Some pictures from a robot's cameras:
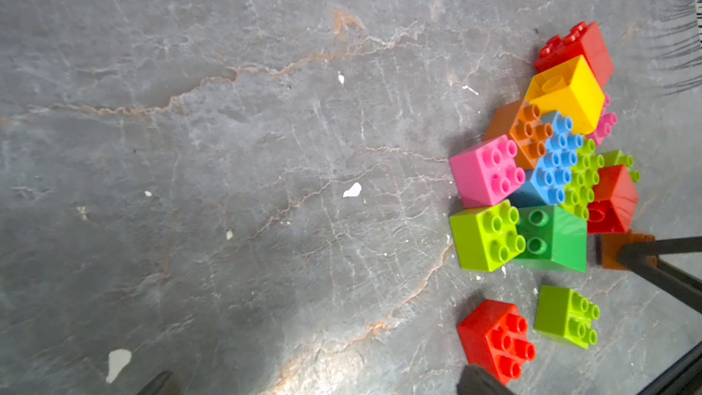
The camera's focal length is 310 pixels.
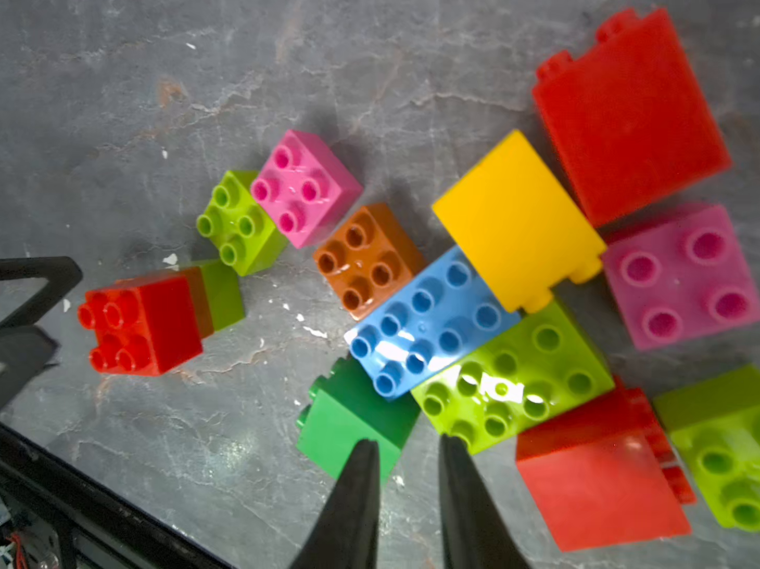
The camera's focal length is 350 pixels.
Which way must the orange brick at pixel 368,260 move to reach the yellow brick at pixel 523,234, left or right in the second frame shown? Right.
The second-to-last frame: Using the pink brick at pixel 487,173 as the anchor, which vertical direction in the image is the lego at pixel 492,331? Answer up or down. Down.
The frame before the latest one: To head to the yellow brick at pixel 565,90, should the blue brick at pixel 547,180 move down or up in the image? Up.
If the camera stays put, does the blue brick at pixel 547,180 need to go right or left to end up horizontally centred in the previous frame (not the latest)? Left.
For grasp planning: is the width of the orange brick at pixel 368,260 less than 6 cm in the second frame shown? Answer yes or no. Yes.
